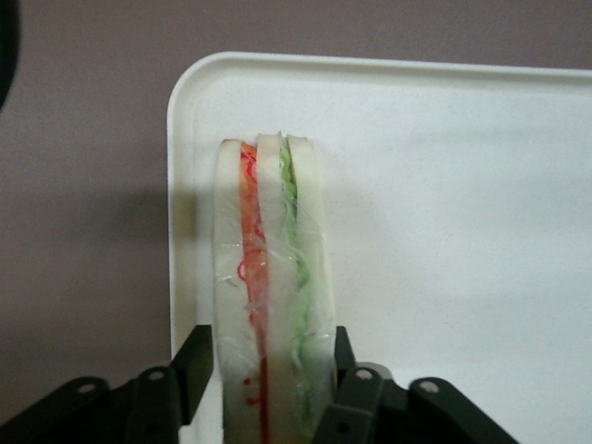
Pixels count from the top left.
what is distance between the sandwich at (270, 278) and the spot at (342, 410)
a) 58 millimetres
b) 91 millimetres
a) 58 millimetres

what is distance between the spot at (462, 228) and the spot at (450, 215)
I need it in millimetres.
10 millimetres

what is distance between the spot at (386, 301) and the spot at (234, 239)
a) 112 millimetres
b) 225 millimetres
a) 112 millimetres

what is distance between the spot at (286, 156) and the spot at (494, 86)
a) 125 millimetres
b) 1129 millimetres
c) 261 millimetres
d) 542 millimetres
a) 125 millimetres

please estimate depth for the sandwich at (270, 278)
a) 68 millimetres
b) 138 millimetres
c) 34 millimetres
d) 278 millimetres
b) 138 millimetres

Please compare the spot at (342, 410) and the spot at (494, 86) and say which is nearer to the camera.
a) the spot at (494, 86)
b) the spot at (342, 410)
b) the spot at (342, 410)

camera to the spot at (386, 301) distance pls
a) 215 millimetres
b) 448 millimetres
a) 215 millimetres

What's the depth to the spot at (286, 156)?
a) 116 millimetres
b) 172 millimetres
b) 172 millimetres

